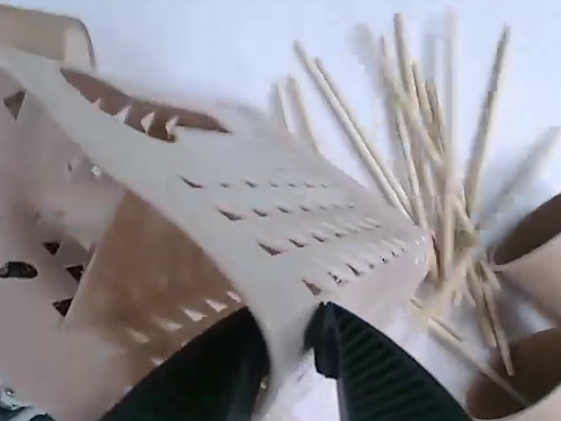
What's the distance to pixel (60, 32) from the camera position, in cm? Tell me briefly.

Close to 30.7 cm.

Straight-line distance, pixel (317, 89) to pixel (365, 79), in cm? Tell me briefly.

They're about 3.4 cm apart.

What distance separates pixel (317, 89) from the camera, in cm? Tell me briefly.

Its depth is about 34.0 cm.

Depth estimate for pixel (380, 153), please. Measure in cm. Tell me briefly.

Close to 32.6 cm.

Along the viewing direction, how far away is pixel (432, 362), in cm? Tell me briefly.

Roughly 29.8 cm from the viewpoint.

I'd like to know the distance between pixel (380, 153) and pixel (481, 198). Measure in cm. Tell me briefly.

Just about 7.2 cm.

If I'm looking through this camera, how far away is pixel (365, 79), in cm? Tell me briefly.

The depth is 33.8 cm.

